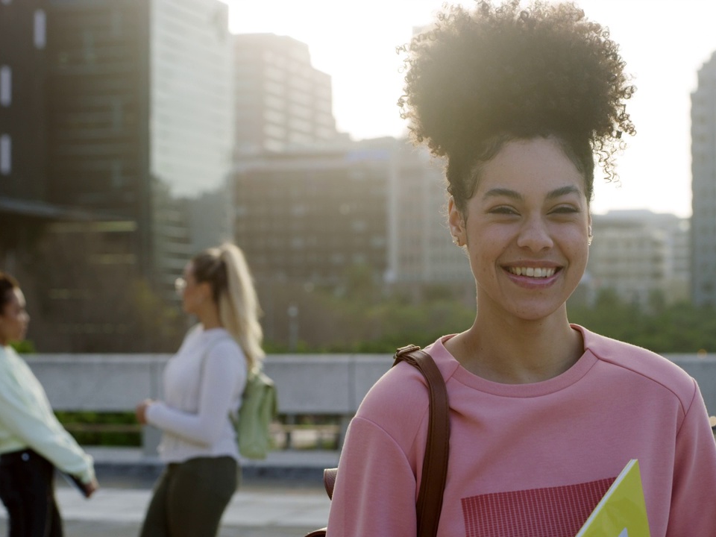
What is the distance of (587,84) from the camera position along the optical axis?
6.58 feet

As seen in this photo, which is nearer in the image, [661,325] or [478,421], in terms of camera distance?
[478,421]

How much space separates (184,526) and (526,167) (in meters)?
3.09

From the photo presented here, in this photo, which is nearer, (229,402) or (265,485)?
(229,402)

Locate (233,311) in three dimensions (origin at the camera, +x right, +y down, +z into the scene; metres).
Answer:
(-0.58, 0.20, 5.21)

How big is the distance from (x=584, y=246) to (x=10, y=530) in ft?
12.0

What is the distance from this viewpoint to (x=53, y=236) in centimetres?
7255

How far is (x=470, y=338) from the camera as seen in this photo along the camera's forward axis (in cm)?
202

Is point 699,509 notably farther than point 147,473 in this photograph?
No

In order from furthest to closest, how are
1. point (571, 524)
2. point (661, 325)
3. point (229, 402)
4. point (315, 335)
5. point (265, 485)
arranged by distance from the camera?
point (315, 335), point (661, 325), point (265, 485), point (229, 402), point (571, 524)

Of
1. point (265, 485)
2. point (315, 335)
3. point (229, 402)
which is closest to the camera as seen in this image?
point (229, 402)

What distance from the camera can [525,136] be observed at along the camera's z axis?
6.41ft

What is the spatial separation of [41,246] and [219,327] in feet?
224

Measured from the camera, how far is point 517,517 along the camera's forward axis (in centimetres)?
186

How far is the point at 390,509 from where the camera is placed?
6.05 ft

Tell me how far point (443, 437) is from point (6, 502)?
139 inches

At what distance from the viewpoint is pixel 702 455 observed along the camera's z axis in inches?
77.4

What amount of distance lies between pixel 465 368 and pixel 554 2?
2.27 ft

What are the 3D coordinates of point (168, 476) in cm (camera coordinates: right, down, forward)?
(-82, 90, 484)

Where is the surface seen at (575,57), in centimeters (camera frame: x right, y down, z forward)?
(39, -38, 201)

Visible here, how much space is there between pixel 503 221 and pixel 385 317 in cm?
7269

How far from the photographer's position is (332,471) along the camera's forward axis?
7.27ft

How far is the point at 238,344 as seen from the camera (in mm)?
5187
